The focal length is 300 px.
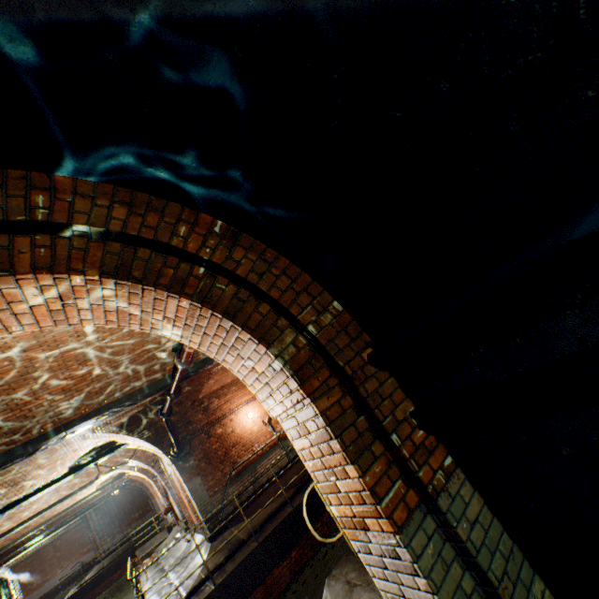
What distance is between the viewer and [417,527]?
1962 millimetres

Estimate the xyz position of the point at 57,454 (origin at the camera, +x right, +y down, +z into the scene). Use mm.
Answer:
(-6298, 4032, 7797)

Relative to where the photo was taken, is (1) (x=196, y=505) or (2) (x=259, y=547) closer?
(2) (x=259, y=547)

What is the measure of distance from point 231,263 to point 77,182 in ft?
3.75

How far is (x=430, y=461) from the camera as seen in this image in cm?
208

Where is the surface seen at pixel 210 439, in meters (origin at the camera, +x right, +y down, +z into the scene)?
(-3.19, 4.99, 10.68)

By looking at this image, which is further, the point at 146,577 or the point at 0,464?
the point at 146,577

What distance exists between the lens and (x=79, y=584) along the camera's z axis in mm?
24672

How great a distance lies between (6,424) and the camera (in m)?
4.55

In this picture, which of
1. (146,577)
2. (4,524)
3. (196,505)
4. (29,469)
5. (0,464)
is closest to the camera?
(0,464)

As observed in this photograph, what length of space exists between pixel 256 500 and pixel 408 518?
9.97 meters

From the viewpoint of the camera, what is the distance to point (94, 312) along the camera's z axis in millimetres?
2246

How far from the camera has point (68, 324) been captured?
7.57 ft

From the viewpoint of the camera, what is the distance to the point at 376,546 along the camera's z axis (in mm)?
2100

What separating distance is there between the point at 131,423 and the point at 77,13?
382 inches

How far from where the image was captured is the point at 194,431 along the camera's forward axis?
1059 centimetres

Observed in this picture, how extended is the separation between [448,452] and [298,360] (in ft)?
4.22

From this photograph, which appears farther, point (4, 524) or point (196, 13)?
point (4, 524)

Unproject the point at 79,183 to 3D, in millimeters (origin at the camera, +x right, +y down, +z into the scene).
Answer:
(-1489, -781, 2023)

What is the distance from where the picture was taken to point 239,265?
7.43ft

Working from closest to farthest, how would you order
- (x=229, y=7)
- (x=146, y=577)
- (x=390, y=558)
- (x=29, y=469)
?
(x=229, y=7) → (x=390, y=558) → (x=29, y=469) → (x=146, y=577)

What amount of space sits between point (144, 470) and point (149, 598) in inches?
346

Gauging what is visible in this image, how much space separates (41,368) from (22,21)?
4.24 meters
